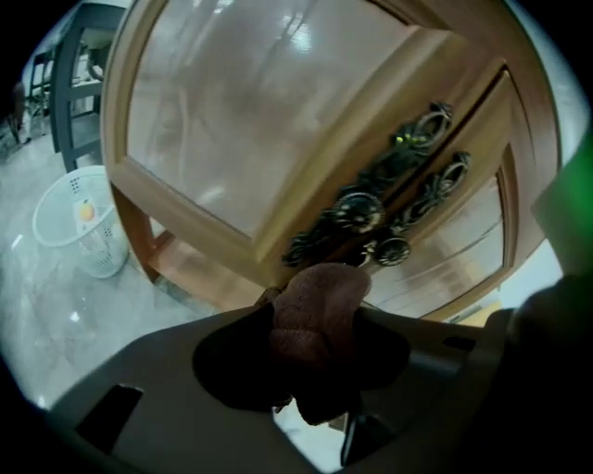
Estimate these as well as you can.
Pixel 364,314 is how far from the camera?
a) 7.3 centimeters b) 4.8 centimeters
a)

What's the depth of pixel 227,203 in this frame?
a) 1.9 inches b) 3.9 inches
b)

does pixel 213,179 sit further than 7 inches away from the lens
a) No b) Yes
a)

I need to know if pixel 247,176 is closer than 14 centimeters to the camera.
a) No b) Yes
b)

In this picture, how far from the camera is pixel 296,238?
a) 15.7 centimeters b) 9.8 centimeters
b)

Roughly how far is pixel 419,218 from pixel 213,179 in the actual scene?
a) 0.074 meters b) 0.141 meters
b)

